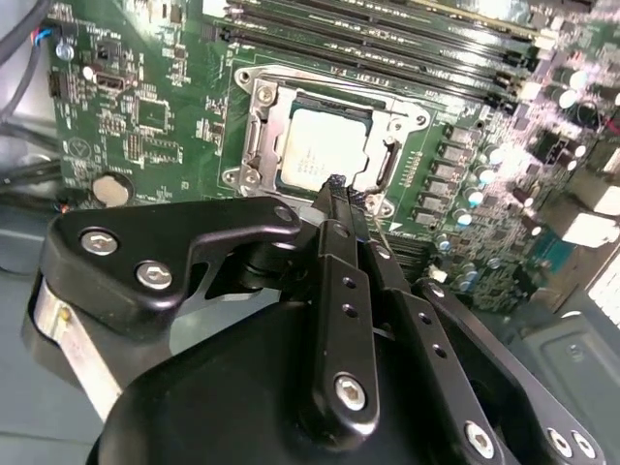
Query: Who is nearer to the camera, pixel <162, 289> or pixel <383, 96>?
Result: Pixel <162, 289>.
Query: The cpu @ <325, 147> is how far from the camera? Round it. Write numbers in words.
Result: Eight inches.
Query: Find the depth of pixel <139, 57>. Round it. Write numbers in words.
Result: Seven inches.
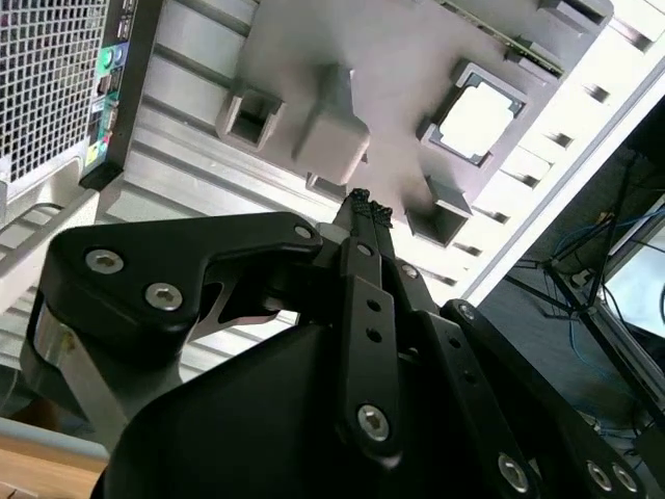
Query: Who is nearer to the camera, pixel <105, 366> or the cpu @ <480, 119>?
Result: Pixel <105, 366>.
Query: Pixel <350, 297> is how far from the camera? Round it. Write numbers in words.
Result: Four inches.
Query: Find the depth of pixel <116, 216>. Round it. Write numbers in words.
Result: Fifteen inches.
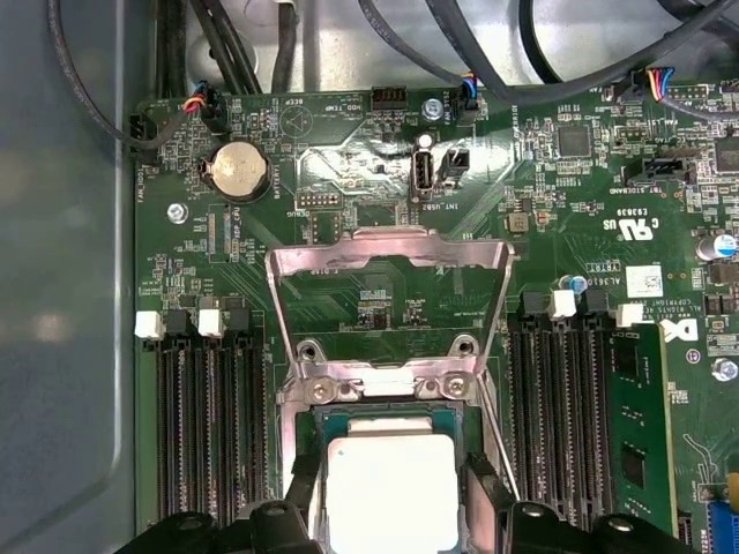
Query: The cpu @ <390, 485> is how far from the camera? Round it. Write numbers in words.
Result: Six inches.
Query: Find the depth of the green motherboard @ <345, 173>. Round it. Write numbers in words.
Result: Seven inches.
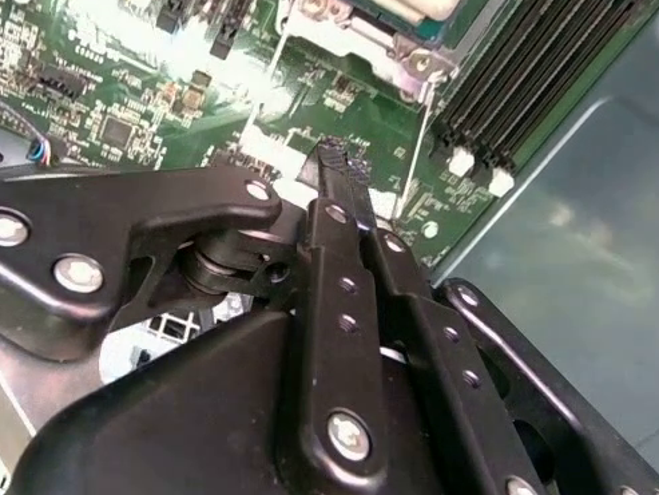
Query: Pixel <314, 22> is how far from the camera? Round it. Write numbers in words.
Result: Seven inches.
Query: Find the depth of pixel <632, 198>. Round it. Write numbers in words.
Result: Seven inches.
